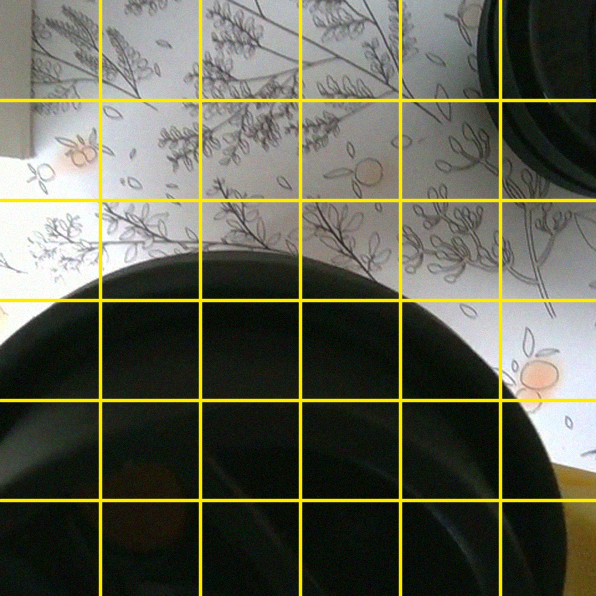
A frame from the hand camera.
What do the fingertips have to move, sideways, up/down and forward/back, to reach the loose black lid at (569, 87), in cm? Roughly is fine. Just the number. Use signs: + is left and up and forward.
[-9, +7, +8]
